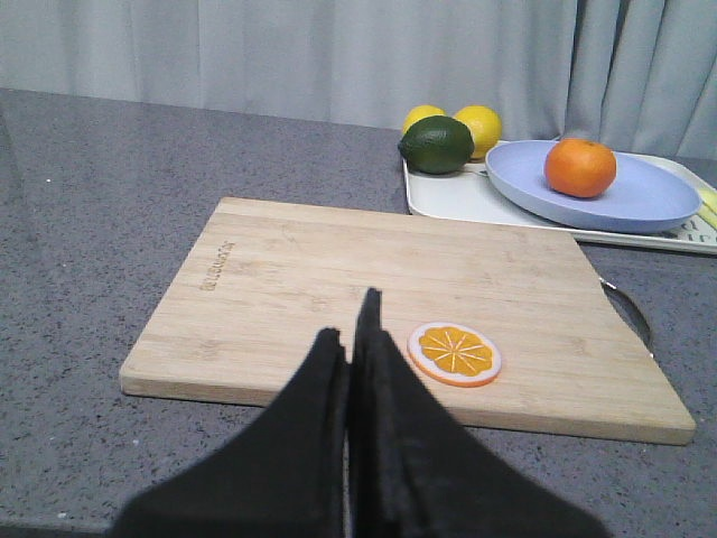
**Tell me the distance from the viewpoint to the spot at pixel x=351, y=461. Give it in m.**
About 0.108 m.

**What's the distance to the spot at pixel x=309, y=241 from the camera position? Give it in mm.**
About 459 mm.

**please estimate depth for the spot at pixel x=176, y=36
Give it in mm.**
About 757 mm.

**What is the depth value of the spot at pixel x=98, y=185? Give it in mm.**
About 551 mm.

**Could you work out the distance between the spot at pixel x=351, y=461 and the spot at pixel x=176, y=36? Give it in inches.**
About 30.2 in.

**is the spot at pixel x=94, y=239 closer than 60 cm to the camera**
Yes.

